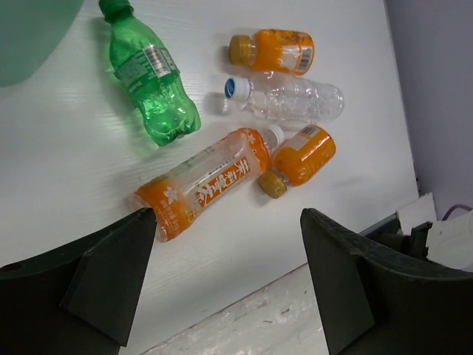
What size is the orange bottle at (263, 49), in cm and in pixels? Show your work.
Actual span ≈ 12.3 cm
Edge pixels: (229, 45), (314, 55)
Span in pixels = sqrt((314 - 229)^2 + (55 - 45)^2) = 86 px
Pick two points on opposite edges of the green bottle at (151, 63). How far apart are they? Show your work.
Actual span ≈ 5.7 cm
Edge pixels: (120, 80), (168, 54)
Span in pixels = sqrt((168 - 120)^2 + (80 - 54)^2) = 55 px
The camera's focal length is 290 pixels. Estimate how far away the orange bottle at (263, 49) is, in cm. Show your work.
Distance = focal length * actual span / span in pixels = 290 * 12.3 / 86 = 41.5 cm
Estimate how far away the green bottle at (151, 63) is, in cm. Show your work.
Distance = focal length * actual span / span in pixels = 290 * 5.7 / 55 = 30.1 cm
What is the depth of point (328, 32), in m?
0.55
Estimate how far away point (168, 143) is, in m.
0.32
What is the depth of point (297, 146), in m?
0.41
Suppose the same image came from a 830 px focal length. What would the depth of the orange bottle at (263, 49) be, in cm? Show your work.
Distance = focal length * actual span / span in pixels = 830 * 12.3 / 86 = 118.7 cm
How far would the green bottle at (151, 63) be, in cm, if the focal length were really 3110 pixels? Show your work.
Distance = focal length * actual span / span in pixels = 3110 * 5.7 / 55 = 322.3 cm
